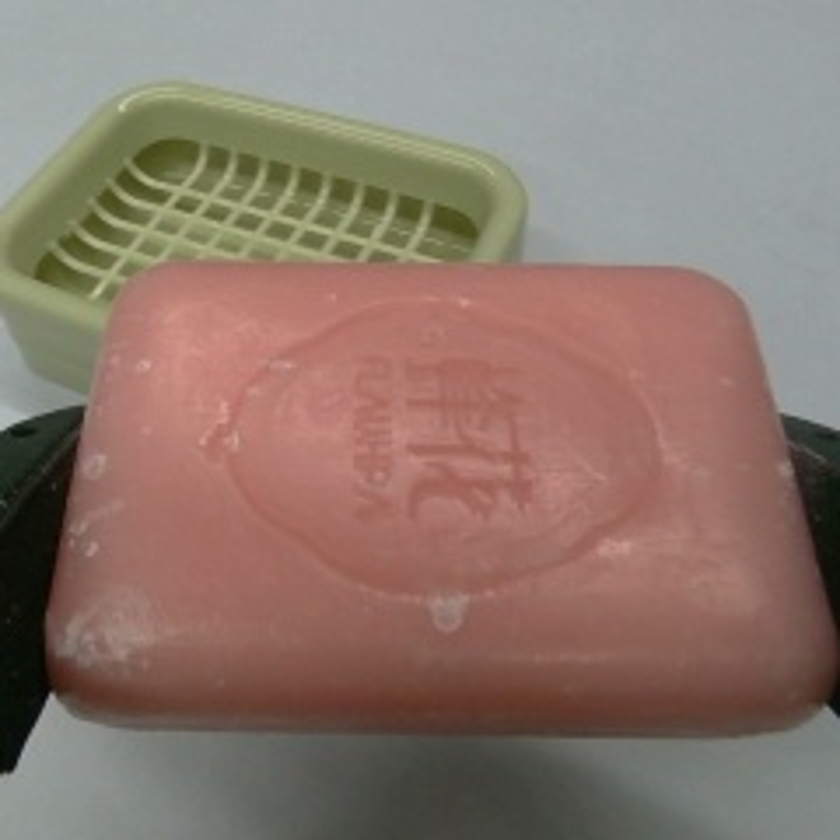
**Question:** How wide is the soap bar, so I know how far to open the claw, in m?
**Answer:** 0.050 m

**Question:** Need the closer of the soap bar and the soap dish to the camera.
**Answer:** the soap bar

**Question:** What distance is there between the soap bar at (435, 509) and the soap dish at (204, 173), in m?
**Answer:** 0.172 m

